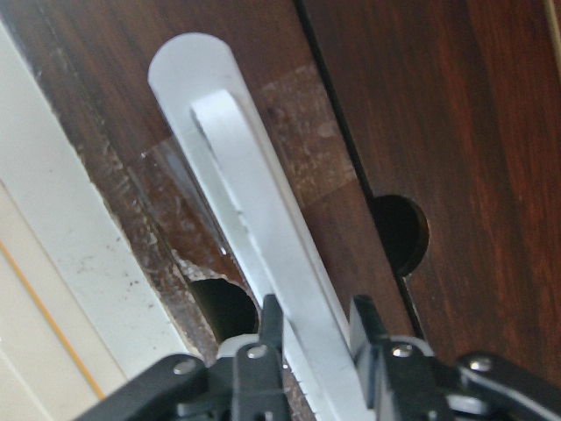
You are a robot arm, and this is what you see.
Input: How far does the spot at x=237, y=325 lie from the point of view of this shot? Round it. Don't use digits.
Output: seventeen centimetres
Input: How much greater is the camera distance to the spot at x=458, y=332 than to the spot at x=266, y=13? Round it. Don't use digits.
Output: five centimetres
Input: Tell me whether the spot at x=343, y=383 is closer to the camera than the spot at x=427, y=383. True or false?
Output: false
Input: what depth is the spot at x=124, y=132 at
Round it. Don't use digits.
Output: fourteen centimetres
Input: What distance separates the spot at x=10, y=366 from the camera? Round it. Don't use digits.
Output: fifteen centimetres
